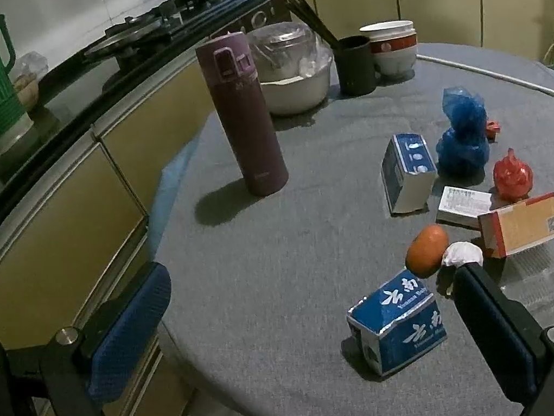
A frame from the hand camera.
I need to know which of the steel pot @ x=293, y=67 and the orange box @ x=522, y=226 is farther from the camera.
The steel pot.
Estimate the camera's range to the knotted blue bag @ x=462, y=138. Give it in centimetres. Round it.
About 40 centimetres.
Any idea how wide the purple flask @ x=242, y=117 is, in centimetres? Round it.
About 6 centimetres.
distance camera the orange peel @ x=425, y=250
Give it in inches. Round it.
About 13 inches.
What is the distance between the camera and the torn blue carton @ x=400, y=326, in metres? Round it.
About 0.23 metres.
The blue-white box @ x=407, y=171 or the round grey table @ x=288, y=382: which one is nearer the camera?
The round grey table.
